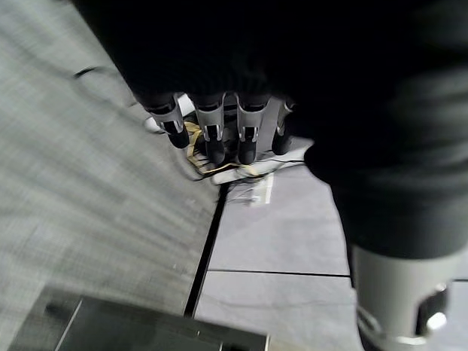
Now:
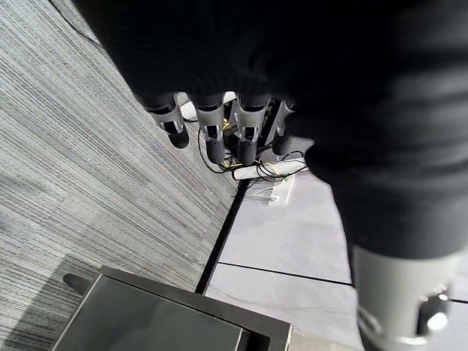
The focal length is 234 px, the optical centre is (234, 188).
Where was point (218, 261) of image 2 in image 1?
[208, 269]
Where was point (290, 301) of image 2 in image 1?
[281, 299]
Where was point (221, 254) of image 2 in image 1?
[210, 261]
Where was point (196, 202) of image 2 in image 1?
[179, 212]
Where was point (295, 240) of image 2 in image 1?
[280, 238]
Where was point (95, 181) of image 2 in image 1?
[69, 204]
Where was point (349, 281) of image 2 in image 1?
[338, 273]
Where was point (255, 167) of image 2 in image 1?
[233, 170]
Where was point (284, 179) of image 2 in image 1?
[262, 179]
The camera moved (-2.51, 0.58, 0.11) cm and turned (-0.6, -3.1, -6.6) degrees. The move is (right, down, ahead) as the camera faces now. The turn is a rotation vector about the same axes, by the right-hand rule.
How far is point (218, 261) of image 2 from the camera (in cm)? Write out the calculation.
Same point in image 1: (208, 269)
Lens distortion: small
Corrected for the turn = (208, 269) rotated by (0.6, 3.1, 6.6) degrees = (212, 263)
Shift in x = 212 - 218 = -6 px, too small to triangulate
Depth by eye ≈ 88.9 cm
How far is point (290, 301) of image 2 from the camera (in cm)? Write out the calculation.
Same point in image 1: (281, 299)
Lens distortion: small
Corrected for the turn = (281, 299) rotated by (0.6, 3.1, 6.6) degrees = (281, 303)
Shift in x = 281 - 290 = -9 px, too small to triangulate
Depth by eye ≈ 66.1 cm
